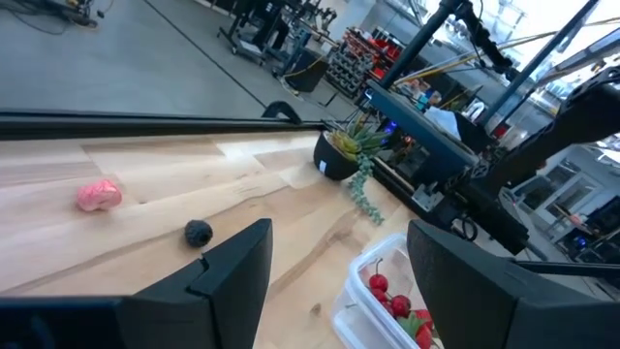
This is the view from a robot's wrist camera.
Before grasping the dark berry, does the gripper need to go left? Yes or no?
Yes
If we only count the gripper's forward direction, how far is the dark berry from the fingertips in mm? Digits only.
148
In the gripper frame, what's the up/down move from the current aim to the dark berry in mm? Digits only. Use signs: + is down.
86
